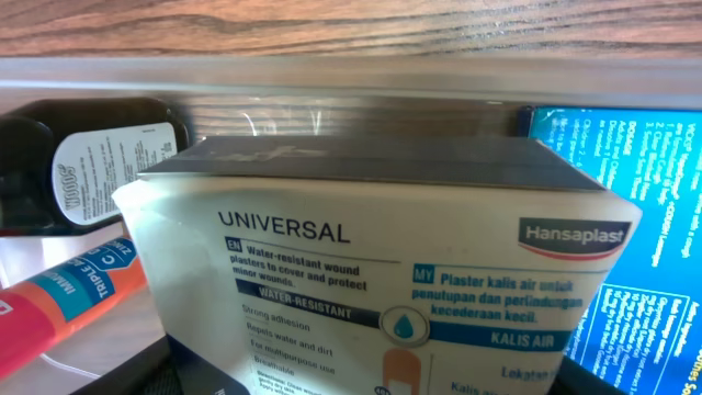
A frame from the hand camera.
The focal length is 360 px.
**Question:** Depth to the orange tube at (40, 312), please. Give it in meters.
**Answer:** Approximately 0.125 m.

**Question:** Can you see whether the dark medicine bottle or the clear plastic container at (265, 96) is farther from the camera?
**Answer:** The clear plastic container is farther.

